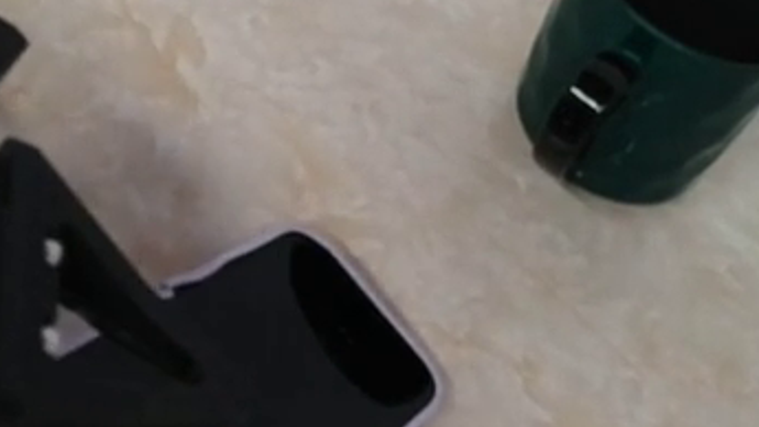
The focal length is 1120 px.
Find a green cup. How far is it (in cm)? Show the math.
Pixel: (696, 12)
Edges: (553, 5), (758, 107)
Size in the image = √((758 − 553)² + (107 − 5)²) = 229 px
True size ≈ 8.1 cm
Distance = focal length × true size ÷ size in the image = 1120 × 8.1 ÷ 229 = 39.6 cm
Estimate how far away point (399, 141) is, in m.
0.416
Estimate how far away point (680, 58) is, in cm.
35.5
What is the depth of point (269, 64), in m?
0.425
